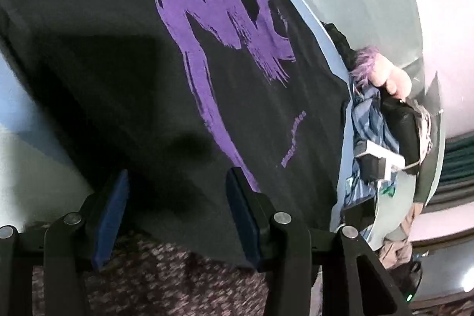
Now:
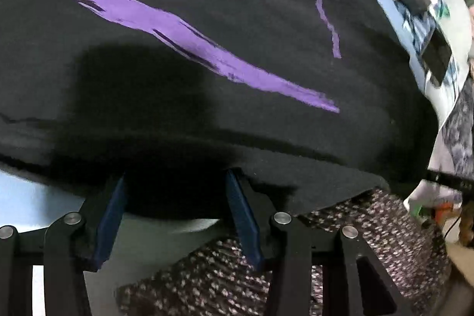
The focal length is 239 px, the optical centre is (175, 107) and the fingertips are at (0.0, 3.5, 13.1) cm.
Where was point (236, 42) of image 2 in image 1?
[226, 103]
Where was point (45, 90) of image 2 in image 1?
[82, 26]
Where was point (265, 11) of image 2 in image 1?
[260, 98]
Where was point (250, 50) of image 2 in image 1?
[231, 116]
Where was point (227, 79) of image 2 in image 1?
[203, 124]
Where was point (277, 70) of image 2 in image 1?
[238, 144]
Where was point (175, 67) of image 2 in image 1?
[175, 87]
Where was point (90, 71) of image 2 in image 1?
[123, 42]
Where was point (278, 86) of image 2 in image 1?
[231, 154]
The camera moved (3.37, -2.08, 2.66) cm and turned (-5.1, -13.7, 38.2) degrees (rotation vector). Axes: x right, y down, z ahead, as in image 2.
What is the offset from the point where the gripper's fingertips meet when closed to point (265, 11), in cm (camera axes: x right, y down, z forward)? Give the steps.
Match in image 1: (260, 98)
Lens distortion: too large to triangulate
Depth ~ 20.3 cm
Right of the camera ~ 8.6 cm
Down from the camera ~ -9.1 cm
From the fingertips = (right, down, depth) - fingertips = (8.6, -9.1, 20.3) - (0.0, 3.5, 13.1) = (8.6, -12.6, 7.2) cm
Would closing now pinch that exact spot? no
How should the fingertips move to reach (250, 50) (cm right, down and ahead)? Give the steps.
Match in image 1: (231, 116)
Lens distortion: too large to triangulate
Depth ~ 18.6 cm
Right of the camera ~ 6.1 cm
Down from the camera ~ -4.7 cm
From the fingertips = (right, down, depth) - fingertips = (6.1, -4.7, 18.6) - (0.0, 3.5, 13.1) = (6.1, -8.2, 5.5) cm
Would closing now pinch that exact spot? no
